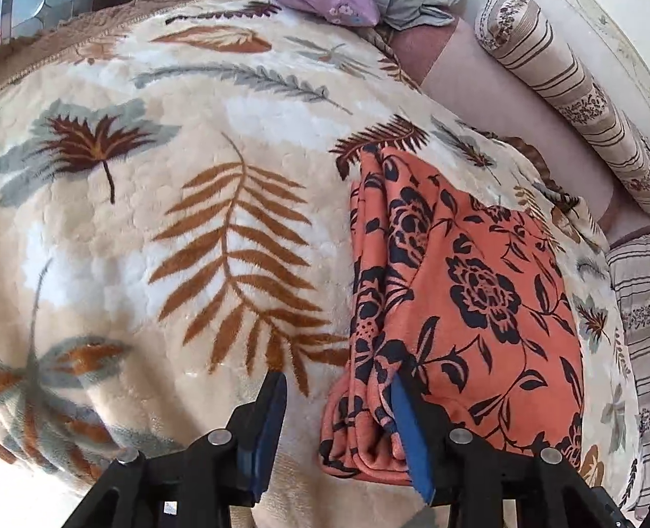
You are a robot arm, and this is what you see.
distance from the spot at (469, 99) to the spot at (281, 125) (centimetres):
50.0
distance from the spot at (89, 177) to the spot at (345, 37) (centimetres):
52.5
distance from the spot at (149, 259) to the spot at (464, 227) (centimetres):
22.5
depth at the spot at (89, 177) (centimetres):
15.9
